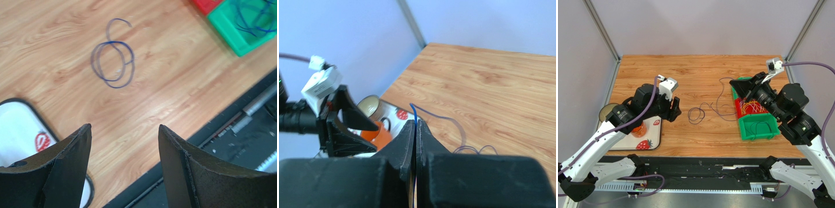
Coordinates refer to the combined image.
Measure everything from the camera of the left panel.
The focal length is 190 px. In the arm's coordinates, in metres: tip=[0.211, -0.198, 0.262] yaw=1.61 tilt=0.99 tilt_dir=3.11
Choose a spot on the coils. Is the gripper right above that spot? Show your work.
Coils: pixel (112, 65)
Going straight down, the gripper lands at: (111, 127)
Gap right in the picture ≈ -0.003 m
Gap up in the picture ≈ 0.135 m
Picture right, in the arm's axes = (cos(yaw), sin(yaw)) = (cos(1.61), sin(1.61)) = (-0.039, 0.999)
Picture up, in the arm's axes = (-sin(yaw), cos(yaw)) = (-0.999, -0.039)
Move = gap right × picture right + gap up × picture up = -0.003 × (-0.039, 0.999) + 0.135 × (-0.999, -0.039) = (-0.135, -0.008) m
New position = tip + move = (0.211, -0.198) + (-0.135, -0.008) = (0.076, -0.206) m
Distance to move = √((-0.135)² + (-0.008)²) = 0.135 m
Lined up (within 0.02 m)? 0.135 ≥ 0.02, so no
